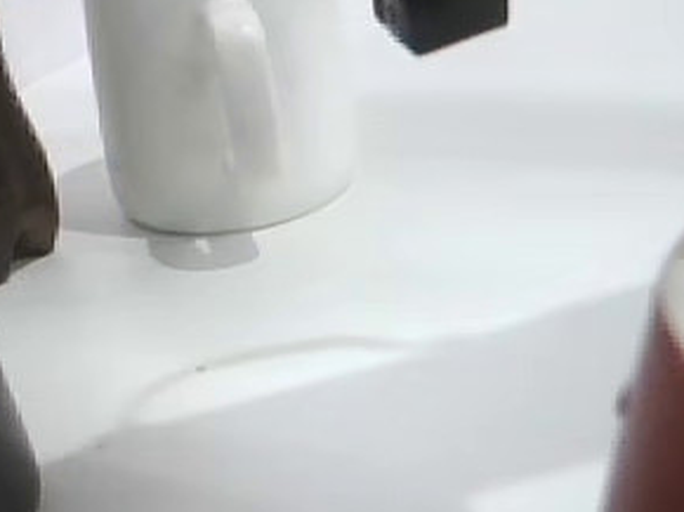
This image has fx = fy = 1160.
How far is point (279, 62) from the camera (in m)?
0.353
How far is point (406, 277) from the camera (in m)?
0.340
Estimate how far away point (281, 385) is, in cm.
30.0
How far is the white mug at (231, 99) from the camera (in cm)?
38.2
